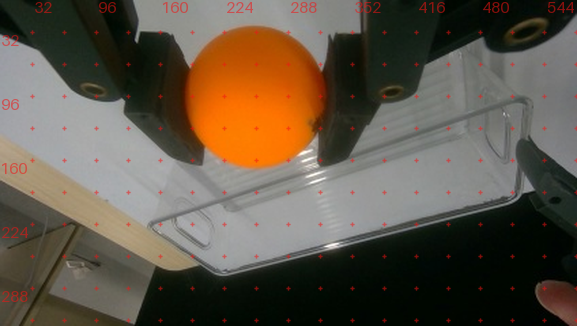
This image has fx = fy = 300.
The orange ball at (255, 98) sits 65 millimetres from the camera.
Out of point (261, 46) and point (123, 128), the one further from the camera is point (123, 128).
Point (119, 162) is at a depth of 277 millimetres.
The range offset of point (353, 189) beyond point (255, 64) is 210 millimetres.
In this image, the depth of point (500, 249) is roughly 856 millimetres.
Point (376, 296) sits 930 millimetres from the camera.
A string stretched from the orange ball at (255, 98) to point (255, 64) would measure 8 millimetres.
